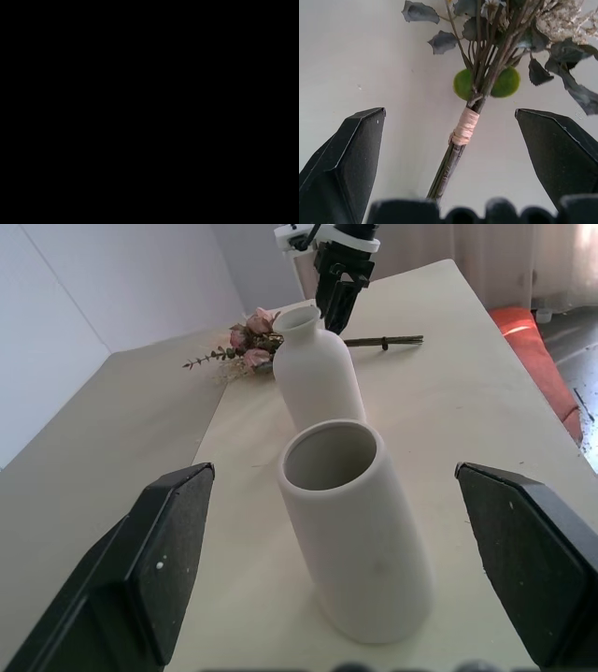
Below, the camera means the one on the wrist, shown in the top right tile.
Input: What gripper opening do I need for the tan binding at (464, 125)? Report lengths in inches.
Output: 0.5 inches
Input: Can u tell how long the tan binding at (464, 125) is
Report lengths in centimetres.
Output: 2.6 centimetres
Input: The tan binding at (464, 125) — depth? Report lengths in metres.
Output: 0.147 metres
